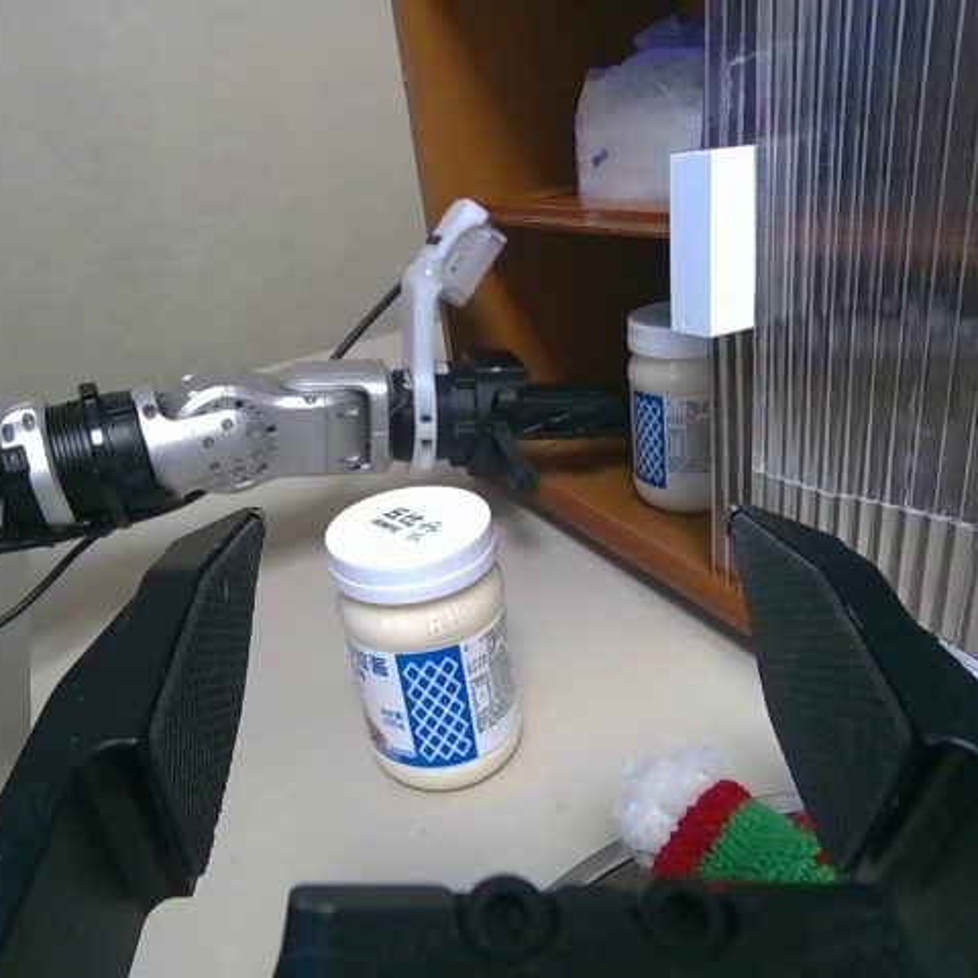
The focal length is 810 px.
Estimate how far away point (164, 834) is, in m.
0.07
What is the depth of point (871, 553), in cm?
25.3
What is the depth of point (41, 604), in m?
0.44
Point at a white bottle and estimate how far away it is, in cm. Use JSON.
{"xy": [412, 551], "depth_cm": 25.7}
